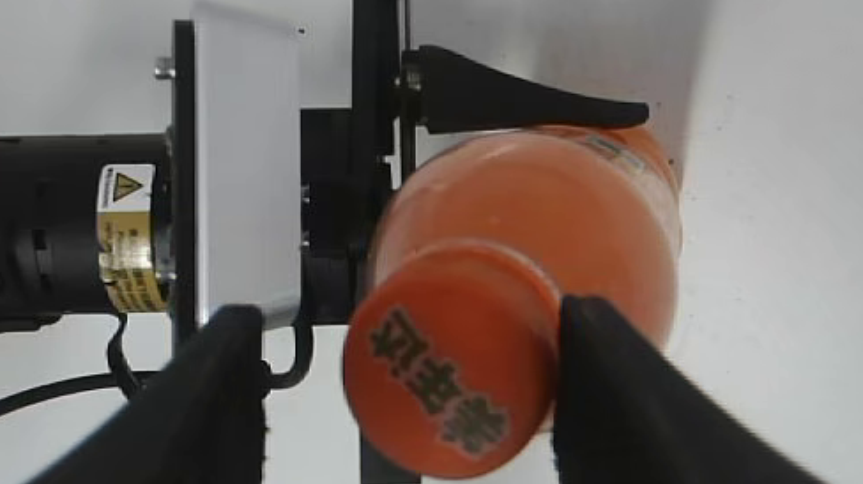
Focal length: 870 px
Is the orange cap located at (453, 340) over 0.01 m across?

yes

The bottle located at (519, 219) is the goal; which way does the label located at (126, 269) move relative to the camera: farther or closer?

closer

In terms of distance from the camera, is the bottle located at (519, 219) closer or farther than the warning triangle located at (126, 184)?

closer

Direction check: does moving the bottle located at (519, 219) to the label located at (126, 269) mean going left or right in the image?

left

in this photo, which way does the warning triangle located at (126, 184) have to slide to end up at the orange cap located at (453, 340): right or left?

right

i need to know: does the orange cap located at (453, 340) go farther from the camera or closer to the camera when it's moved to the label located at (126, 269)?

farther

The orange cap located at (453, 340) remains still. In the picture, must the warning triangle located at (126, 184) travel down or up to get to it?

down

